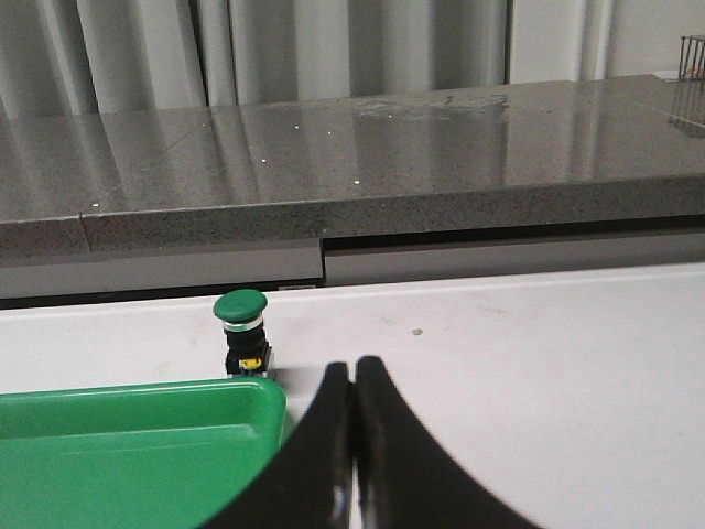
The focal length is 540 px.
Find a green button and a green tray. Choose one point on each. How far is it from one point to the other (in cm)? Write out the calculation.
Green button: at (238, 305), depth ≈ 39.0 cm
Green tray: at (155, 454), depth ≈ 37.0 cm
Difference across the image ≈ 11.1 cm
Depth difference = 39.0 - 37.0 = 2.0 cm
Distance = sqrt(difference across the image^2 + depth difference^2) = sqrt(11.1^2 + 2.0^2) = 11.3 cm
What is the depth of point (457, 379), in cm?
41.9
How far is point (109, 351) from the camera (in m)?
0.487
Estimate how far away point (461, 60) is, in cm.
110.2
